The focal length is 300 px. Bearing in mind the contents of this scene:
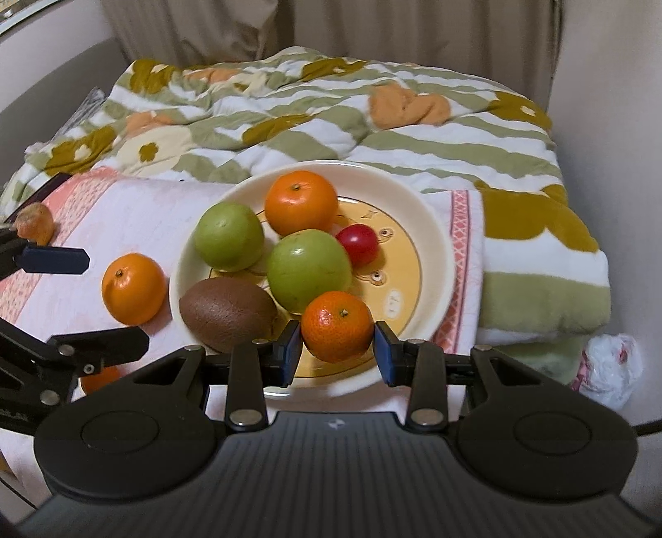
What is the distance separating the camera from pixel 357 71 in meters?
0.925

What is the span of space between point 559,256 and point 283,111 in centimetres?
75.1

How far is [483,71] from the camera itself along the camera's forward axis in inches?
40.26

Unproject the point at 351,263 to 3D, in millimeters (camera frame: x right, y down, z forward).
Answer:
(11, 6, 219)

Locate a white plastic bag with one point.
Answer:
(608, 368)

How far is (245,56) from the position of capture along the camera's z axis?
117.5cm

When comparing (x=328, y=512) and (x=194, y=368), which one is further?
(x=194, y=368)

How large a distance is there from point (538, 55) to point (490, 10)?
0.827ft

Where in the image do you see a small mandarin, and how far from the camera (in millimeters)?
(337, 327), 127 millimeters

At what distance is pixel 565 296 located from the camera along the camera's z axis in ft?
0.995

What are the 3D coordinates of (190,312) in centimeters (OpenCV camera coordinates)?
(-9.0, 3.6, 17.5)

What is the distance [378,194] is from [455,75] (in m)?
0.966

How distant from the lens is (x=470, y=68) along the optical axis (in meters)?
1.032

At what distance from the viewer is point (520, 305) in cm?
32.7

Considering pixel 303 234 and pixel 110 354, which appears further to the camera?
pixel 303 234

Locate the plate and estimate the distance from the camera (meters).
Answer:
[439, 248], 0.206 meters

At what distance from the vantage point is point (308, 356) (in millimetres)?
189

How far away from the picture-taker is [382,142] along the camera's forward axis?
0.674 m

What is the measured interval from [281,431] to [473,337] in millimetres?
164

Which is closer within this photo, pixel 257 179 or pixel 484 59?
pixel 257 179
